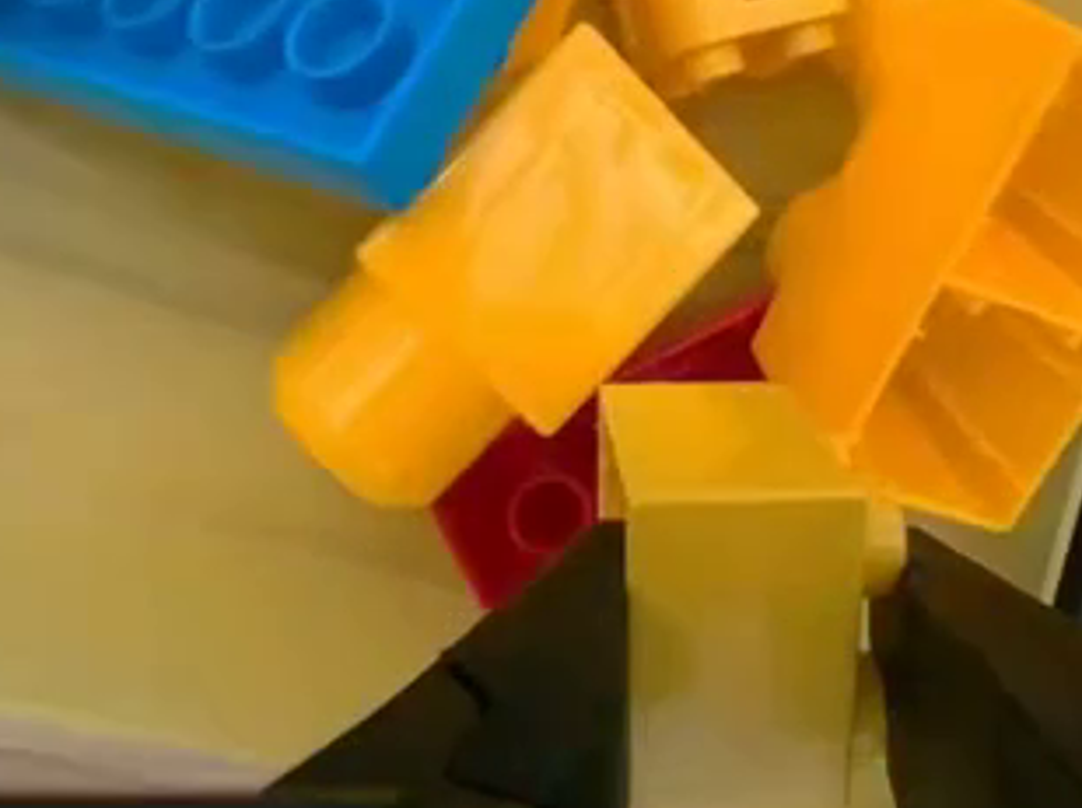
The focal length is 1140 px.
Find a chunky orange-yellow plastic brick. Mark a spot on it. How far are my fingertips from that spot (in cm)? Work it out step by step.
Where the fingertips would meet: pixel (759, 569), depth: about 10.9 cm
Chunky orange-yellow plastic brick: pixel (519, 281), depth: about 13.1 cm
Forward = object depth - fingertip depth = 13.1 - 10.9 = 2.2 cm
Right of the fingertips: about -2.5 cm
Down from the fingertips: about -2.9 cm
Total distance = sqrt(forward^2 + right^2 + down^2) = sqrt(2.2^2 + (-2.5)^2 + (-2.9)^2) = 4.4 cm
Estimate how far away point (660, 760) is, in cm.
9.3
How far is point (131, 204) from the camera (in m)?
0.179
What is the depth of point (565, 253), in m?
0.131
